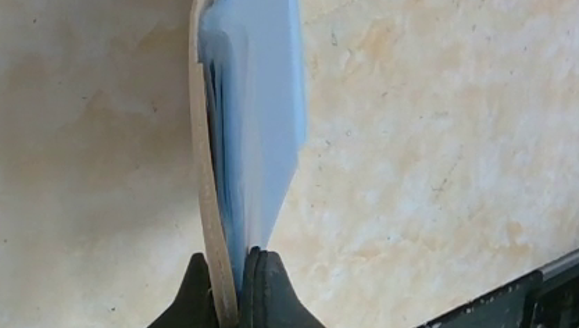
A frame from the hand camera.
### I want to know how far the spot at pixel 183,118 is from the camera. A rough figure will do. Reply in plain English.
The depth of the spot at pixel 183,118 is 224 millimeters.

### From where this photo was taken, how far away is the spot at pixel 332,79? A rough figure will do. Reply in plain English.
The camera sees the spot at pixel 332,79 at a depth of 273 millimeters.

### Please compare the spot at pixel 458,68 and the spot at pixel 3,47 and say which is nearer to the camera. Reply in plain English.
In this photo, of the spot at pixel 458,68 and the spot at pixel 3,47, the one closer to the camera is the spot at pixel 3,47.

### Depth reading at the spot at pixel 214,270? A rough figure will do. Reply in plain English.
Relative to the camera, the spot at pixel 214,270 sits at a depth of 111 millimeters.

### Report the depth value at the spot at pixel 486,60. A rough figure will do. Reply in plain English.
The depth of the spot at pixel 486,60 is 353 millimeters.

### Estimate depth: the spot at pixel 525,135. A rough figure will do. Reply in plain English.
From the lens, the spot at pixel 525,135 is about 409 millimeters away.

